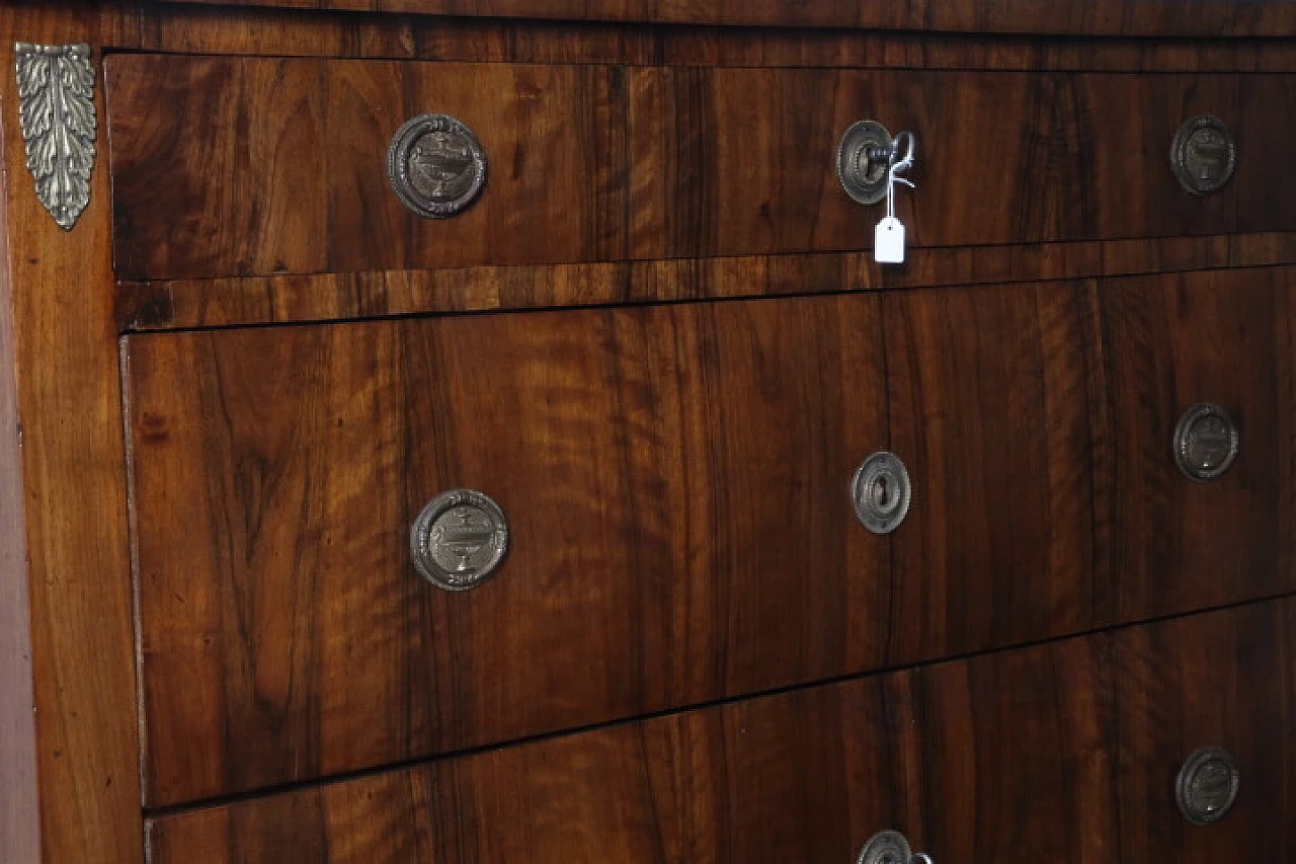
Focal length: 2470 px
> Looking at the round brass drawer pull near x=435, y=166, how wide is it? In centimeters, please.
5.8 centimeters
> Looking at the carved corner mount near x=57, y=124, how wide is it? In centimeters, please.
3.9 centimeters
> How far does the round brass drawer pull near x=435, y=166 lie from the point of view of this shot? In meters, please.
1.375 meters
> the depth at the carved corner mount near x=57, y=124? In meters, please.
1.284 meters
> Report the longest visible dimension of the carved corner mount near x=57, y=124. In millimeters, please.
96 millimeters
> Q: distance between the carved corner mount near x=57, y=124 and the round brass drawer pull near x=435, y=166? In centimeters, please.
21.0 centimeters
